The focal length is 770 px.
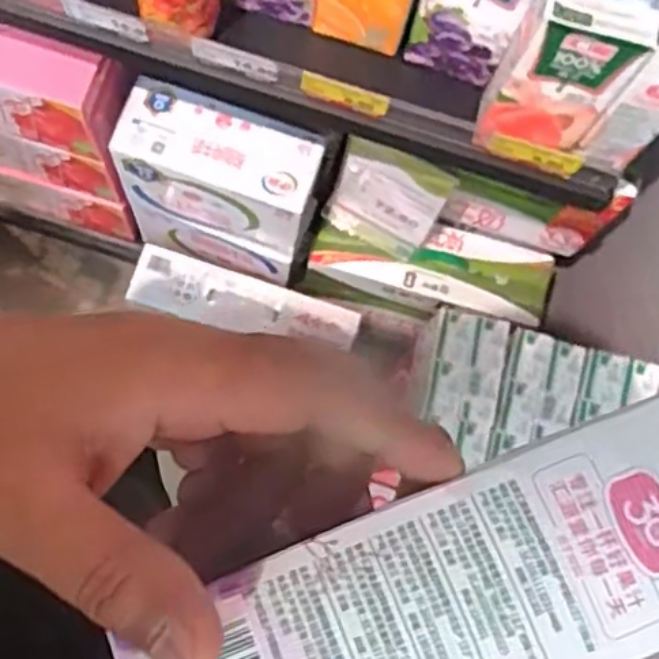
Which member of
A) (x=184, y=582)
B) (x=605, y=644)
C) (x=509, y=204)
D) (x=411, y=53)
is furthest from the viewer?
(x=509, y=204)

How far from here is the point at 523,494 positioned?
0.208m

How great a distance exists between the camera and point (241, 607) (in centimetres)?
19.1

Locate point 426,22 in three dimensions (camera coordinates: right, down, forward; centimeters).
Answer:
(9.2, -29.4, 75.3)

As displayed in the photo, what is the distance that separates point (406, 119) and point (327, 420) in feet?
2.094

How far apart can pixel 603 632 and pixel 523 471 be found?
44mm

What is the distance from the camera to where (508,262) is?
1.144 meters

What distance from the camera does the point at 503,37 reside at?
73.8cm

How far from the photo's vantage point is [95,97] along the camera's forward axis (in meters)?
0.932

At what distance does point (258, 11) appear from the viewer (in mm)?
803

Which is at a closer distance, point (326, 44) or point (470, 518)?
point (470, 518)

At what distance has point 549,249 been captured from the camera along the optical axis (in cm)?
112.2

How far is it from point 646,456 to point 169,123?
87.9 cm

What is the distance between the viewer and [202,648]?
17.3cm

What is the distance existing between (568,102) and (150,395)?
2.040 ft

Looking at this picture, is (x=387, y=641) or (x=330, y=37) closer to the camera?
(x=387, y=641)

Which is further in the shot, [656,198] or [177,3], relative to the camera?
[656,198]

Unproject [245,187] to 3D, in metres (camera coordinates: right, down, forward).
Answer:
(-0.109, -0.183, 0.990)

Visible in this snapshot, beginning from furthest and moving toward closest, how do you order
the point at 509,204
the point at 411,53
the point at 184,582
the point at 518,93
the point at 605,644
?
the point at 509,204 > the point at 411,53 > the point at 518,93 > the point at 605,644 > the point at 184,582

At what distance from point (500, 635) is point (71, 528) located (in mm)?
110

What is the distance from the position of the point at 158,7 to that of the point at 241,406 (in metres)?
0.648

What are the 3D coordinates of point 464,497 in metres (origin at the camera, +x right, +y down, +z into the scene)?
(0.036, 0.045, 0.206)

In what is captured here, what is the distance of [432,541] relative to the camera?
0.201 metres
